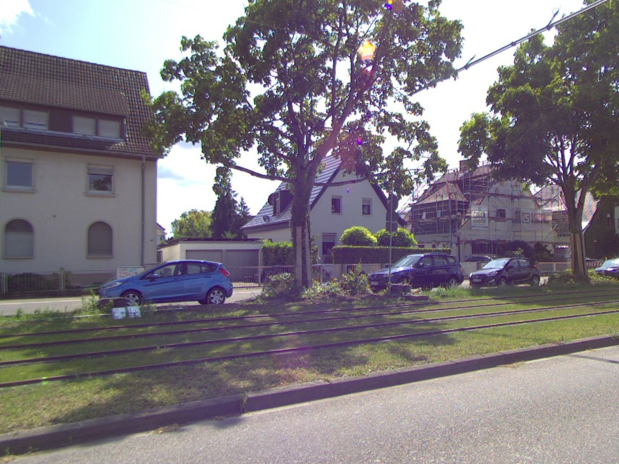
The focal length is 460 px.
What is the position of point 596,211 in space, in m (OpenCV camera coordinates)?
(31.11, -2.09, 48.79)

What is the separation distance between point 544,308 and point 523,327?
4.03 meters

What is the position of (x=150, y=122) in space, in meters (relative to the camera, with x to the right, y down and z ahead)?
(-5.03, -3.33, 15.12)

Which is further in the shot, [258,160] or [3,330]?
[258,160]

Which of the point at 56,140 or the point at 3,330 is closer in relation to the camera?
the point at 3,330

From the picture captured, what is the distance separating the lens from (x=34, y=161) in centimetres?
2253

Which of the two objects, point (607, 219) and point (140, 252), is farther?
point (607, 219)

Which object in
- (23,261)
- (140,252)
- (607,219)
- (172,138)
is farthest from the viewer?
(607,219)

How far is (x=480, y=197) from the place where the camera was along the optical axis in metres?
40.4

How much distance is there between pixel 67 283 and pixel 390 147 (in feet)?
51.9

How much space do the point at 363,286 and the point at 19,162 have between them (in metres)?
20.9

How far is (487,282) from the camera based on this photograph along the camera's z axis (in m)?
19.6

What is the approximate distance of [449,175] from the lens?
47.3 m

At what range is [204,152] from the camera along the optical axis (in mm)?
14274

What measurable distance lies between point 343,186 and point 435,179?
1784cm

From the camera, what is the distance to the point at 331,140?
17.2 meters

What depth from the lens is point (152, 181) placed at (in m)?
25.0

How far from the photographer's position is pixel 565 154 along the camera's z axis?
24038mm

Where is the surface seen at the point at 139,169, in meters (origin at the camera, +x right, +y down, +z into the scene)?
(-8.79, -3.14, 24.74)

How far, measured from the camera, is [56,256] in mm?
22811

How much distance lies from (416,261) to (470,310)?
6998 millimetres

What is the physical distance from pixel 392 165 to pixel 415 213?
1003 inches

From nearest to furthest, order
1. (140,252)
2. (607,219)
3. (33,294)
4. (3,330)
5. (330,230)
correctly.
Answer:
(3,330) → (33,294) → (140,252) → (330,230) → (607,219)
